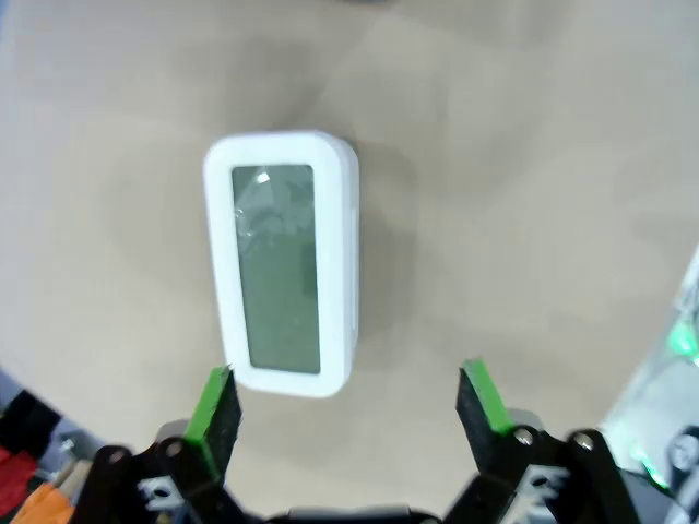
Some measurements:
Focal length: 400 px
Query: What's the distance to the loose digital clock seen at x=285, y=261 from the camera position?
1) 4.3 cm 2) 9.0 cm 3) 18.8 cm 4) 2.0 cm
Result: 3) 18.8 cm
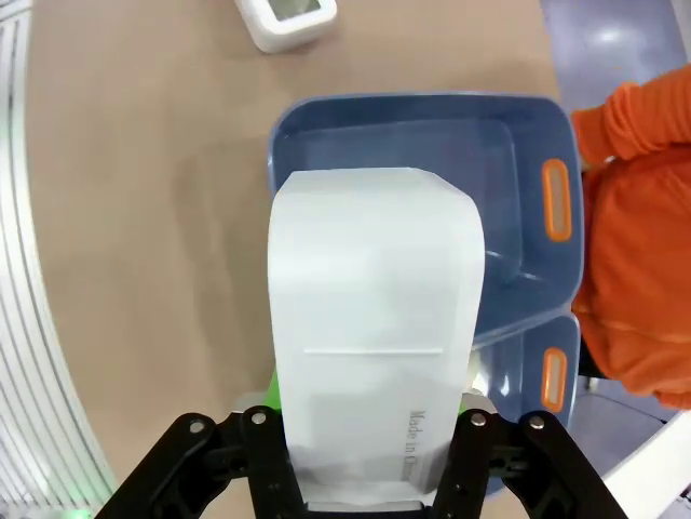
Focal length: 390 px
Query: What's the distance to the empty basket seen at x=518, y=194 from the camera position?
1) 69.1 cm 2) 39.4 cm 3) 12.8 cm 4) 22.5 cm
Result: 2) 39.4 cm
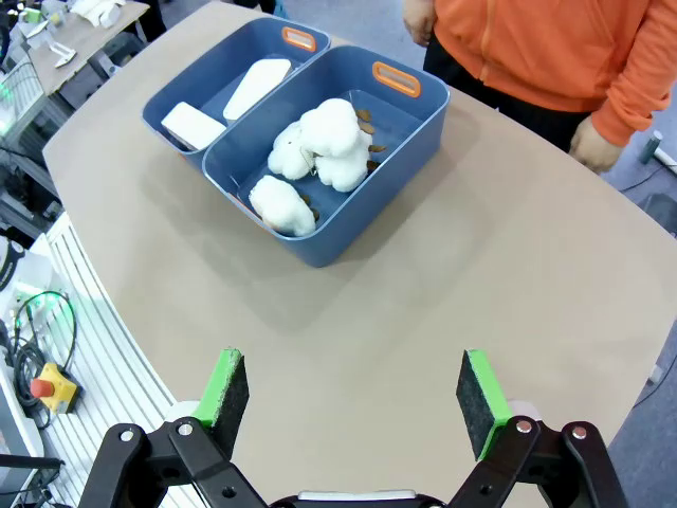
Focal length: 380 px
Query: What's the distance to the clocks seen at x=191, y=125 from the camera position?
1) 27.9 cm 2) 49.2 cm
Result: 2) 49.2 cm
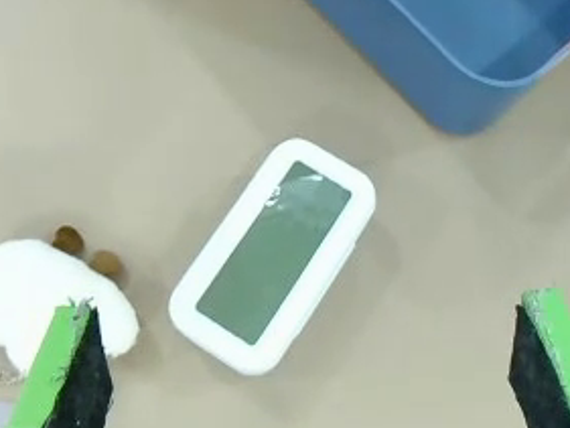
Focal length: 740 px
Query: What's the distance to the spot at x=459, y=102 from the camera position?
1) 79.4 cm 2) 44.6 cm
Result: 2) 44.6 cm
